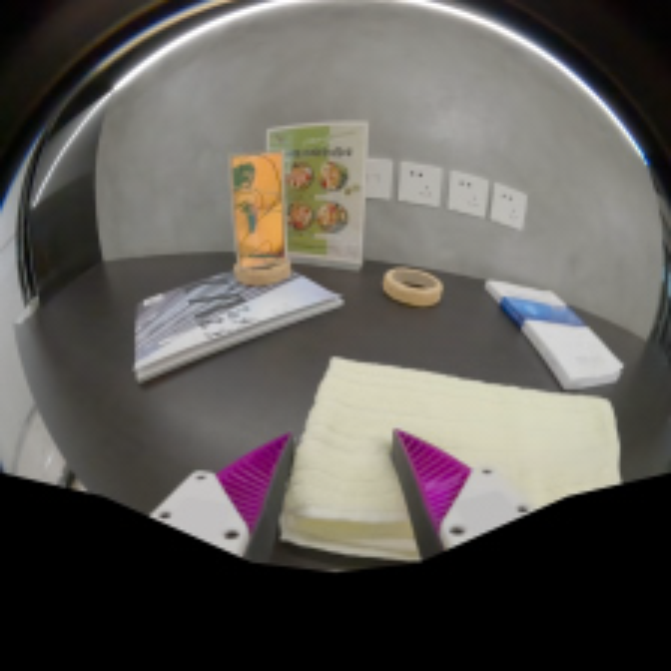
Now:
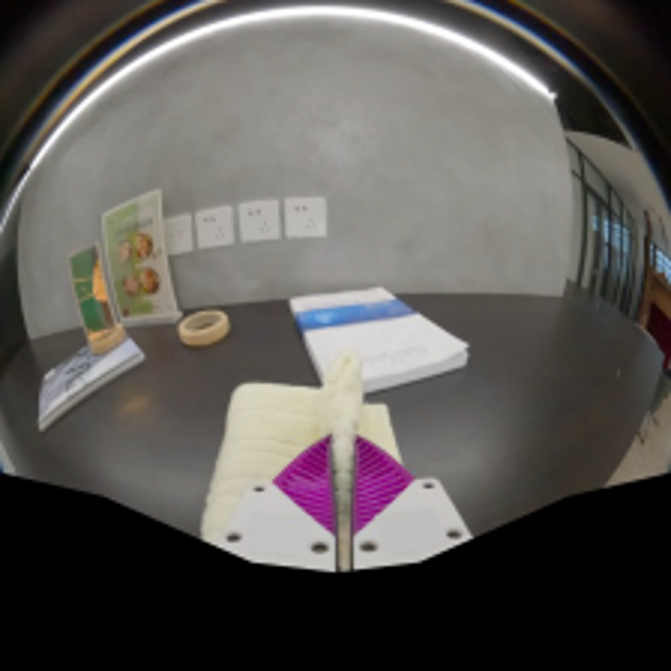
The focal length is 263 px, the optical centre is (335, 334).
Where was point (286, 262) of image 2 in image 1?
[483, 242]
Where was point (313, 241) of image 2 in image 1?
[510, 231]
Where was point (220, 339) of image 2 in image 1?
[435, 304]
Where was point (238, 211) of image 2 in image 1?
[448, 176]
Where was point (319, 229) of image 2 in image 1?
[518, 222]
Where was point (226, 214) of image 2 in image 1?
[435, 174]
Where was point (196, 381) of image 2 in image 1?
[437, 347]
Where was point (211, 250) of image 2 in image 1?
[411, 205]
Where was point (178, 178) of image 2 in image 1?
[381, 119]
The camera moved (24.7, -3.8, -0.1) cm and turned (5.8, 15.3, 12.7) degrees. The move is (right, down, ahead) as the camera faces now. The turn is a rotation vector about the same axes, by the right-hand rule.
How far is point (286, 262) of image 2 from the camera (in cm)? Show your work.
Same point in image 1: (483, 242)
Lens distortion: too large to triangulate
Estimated depth ~ 56.3 cm
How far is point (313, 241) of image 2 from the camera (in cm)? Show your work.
Same point in image 1: (510, 231)
Lens distortion: too large to triangulate
Estimated depth ~ 55.0 cm
